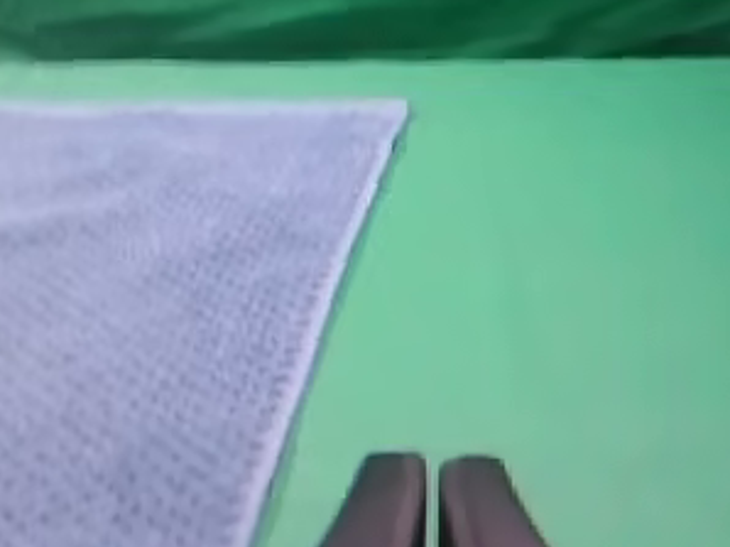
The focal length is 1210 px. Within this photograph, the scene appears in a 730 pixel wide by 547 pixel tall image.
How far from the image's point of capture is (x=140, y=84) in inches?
28.35

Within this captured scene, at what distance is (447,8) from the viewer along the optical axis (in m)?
0.735

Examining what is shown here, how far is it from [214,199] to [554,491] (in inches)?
10.01

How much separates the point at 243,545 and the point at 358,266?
0.550ft

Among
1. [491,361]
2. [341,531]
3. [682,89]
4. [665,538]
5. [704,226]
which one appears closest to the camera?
[341,531]

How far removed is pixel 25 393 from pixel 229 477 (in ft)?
0.315

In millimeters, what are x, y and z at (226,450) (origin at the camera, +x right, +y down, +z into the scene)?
(-46, 59, 414)

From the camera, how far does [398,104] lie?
66.0cm

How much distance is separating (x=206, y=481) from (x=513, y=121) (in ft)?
0.996

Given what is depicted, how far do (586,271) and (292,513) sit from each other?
17.5cm

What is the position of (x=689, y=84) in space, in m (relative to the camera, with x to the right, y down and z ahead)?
(0.179, -0.104, 0.657)

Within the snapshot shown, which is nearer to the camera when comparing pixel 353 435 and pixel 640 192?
pixel 353 435

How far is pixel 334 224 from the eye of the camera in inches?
21.49

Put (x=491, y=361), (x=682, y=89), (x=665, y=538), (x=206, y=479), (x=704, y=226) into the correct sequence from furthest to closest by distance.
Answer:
(x=682, y=89) > (x=704, y=226) > (x=491, y=361) > (x=206, y=479) > (x=665, y=538)

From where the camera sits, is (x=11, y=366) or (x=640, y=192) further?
(x=640, y=192)

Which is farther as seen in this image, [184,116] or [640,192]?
[184,116]

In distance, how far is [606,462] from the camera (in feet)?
1.296

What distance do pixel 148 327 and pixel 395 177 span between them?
0.158m

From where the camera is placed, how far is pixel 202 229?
550mm

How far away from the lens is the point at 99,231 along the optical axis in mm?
556

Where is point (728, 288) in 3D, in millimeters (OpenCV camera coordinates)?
(144, 6, 477)

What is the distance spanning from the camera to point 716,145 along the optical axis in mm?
588

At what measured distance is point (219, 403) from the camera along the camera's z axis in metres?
0.437
